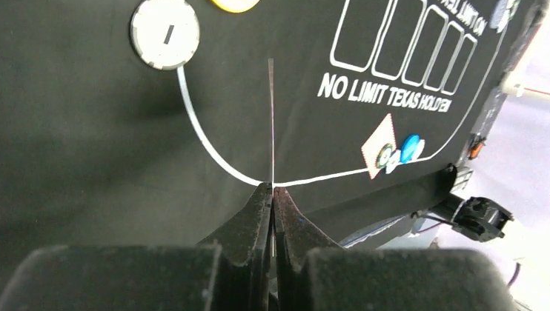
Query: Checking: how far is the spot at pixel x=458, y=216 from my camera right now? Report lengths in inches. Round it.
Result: about 27 in
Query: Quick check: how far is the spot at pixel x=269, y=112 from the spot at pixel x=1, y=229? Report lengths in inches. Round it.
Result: about 7 in
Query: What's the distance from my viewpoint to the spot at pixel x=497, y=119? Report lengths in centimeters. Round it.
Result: about 91 cm
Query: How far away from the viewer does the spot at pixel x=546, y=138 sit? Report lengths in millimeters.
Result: about 834 mm
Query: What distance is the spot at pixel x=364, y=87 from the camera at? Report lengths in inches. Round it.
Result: about 14 in
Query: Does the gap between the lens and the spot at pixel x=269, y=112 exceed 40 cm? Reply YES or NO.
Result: NO
